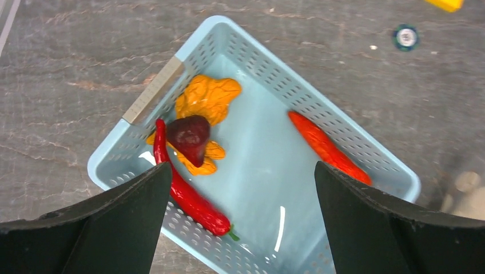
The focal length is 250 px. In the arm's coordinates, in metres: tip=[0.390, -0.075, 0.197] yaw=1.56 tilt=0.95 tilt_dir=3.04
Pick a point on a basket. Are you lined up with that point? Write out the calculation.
Basket: pixel (259, 188)
Going straight down, the gripper lands at: (228, 159)
Error right in the picture ≈ 0.041 m
Error up in the picture ≈ -0.038 m
Picture right, in the arm's axes = (cos(yaw), sin(yaw)) = (cos(1.56), sin(1.56)) = (0.011, 1.000)
Picture up, in the arm's axes = (-sin(yaw), cos(yaw)) = (-1.000, 0.011)
Move = error right × picture right + error up × picture up = 0.041 × (0.011, 1.000) + (-0.038) × (-1.000, 0.011) = (0.038, 0.041) m
Target = tip + move = (0.390, -0.075) + (0.038, 0.041) = (0.428, -0.034) m
Length of the move = √(0.038² + 0.041²) = 0.056 m
Lined up (within 0.02 m)? 0.056 ≥ 0.02, so no
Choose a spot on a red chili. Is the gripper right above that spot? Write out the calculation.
Red chili: pixel (194, 205)
Going straight down, the gripper lands at: (228, 159)
Error right in the picture ≈ -0.042 m
Error up in the picture ≈ -0.052 m
Picture right, in the arm's axes = (cos(yaw), sin(yaw)) = (cos(1.56), sin(1.56)) = (0.011, 1.000)
Picture up, in the arm's axes = (-sin(yaw), cos(yaw)) = (-1.000, 0.011)
Move = error right × picture right + error up × picture up = -0.042 × (0.011, 1.000) + (-0.052) × (-1.000, 0.011) = (0.052, -0.043) m
Target = tip + move = (0.390, -0.075) + (0.052, -0.043) = (0.442, -0.118) m
Length of the move = √(0.052² + (-0.043)²) = 0.067 m
Lined up (within 0.02 m)? 0.067 ≥ 0.02, so no
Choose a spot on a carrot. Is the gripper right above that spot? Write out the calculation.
Carrot: pixel (318, 141)
Going straight down, the gripper lands at: (228, 159)
Error right in the picture ≈ 0.116 m
Error up in the picture ≈ 0.023 m
Picture right, in the arm's axes = (cos(yaw), sin(yaw)) = (cos(1.56), sin(1.56)) = (0.011, 1.000)
Picture up, in the arm's axes = (-sin(yaw), cos(yaw)) = (-1.000, 0.011)
Move = error right × picture right + error up × picture up = 0.116 × (0.011, 1.000) + 0.023 × (-1.000, 0.011) = (-0.022, 0.116) m
Target = tip + move = (0.390, -0.075) + (-0.022, 0.116) = (0.368, 0.041) m
Length of the move = √((-0.022)² + 0.116²) = 0.118 m
Lined up (within 0.02 m)? 0.118 ≥ 0.02, so no
